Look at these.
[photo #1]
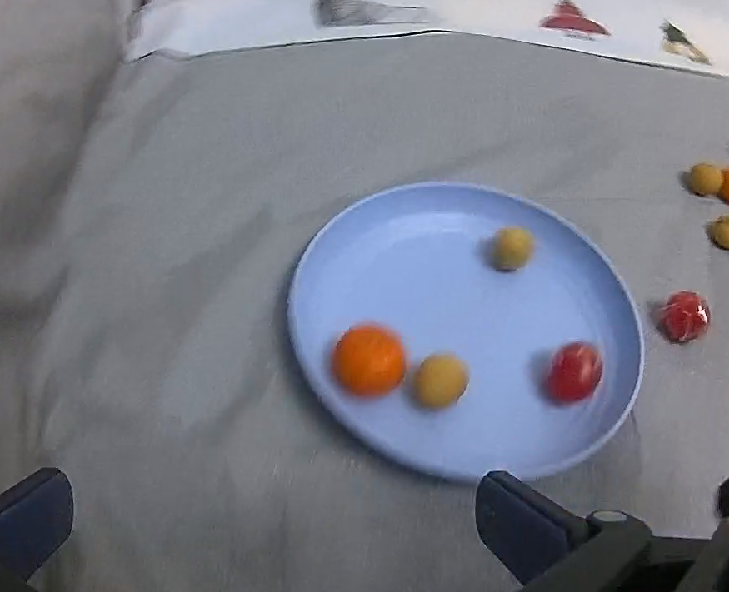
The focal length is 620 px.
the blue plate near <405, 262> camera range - 376 millimeters
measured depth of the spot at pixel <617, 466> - 304 millimeters
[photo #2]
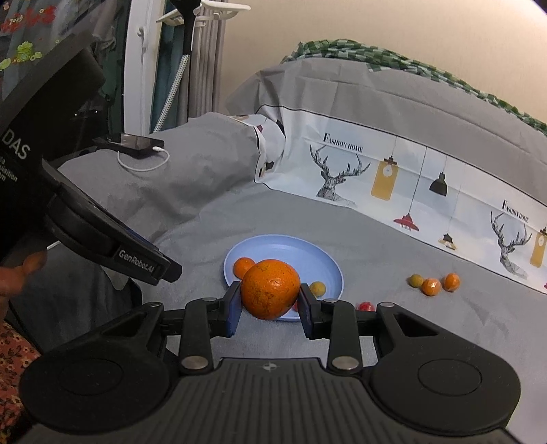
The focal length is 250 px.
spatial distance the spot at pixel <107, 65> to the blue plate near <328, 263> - 2063 millimeters
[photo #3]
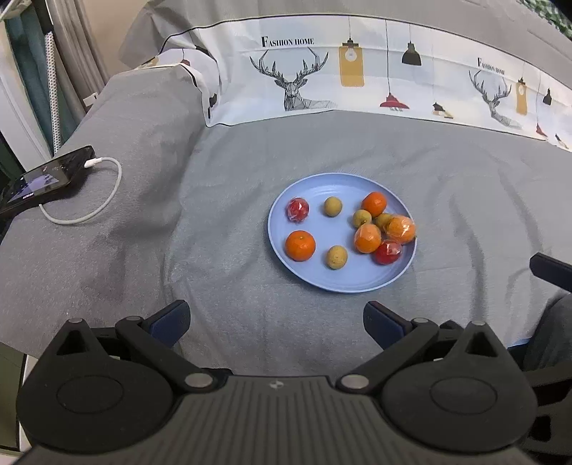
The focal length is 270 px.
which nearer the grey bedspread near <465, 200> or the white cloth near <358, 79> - the grey bedspread
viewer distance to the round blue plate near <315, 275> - 321 millimeters
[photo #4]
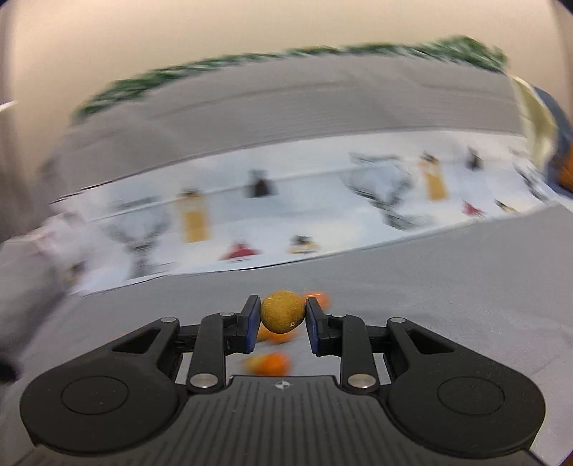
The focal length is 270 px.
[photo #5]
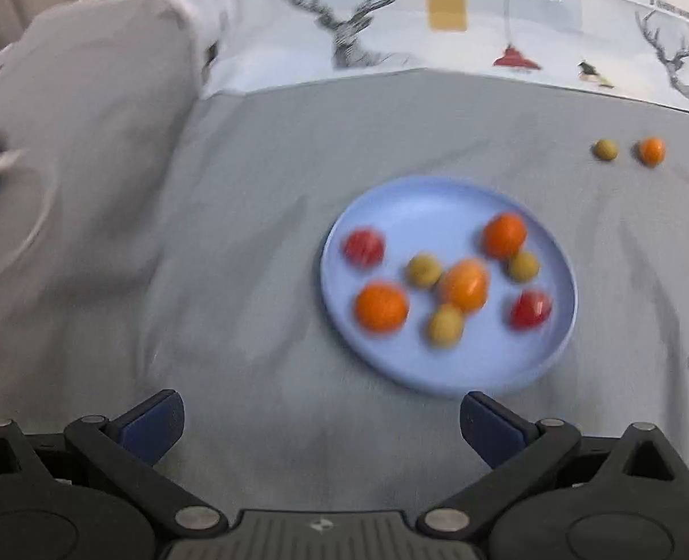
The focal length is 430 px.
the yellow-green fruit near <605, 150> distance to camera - 424 millimeters
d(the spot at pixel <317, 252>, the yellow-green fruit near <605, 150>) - 372 millimeters
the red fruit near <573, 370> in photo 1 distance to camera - 315 millimeters
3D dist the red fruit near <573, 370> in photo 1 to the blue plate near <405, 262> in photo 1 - 121 millimeters
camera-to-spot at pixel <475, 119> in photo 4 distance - 595 millimeters
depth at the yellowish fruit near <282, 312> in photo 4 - 127 millimeters
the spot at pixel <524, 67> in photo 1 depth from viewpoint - 545 millimeters
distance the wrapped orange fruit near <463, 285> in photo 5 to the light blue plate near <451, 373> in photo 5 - 63 millimeters
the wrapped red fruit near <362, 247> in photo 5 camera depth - 322 millimeters
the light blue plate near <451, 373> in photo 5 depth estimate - 285 millimeters
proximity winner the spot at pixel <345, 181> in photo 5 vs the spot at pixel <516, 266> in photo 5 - the spot at pixel <516, 266> in photo 5
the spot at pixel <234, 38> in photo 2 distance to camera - 960 millimeters
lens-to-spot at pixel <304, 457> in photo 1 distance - 297 millimeters
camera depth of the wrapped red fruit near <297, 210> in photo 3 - 356 millimeters
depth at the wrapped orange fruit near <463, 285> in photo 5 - 294 millimeters
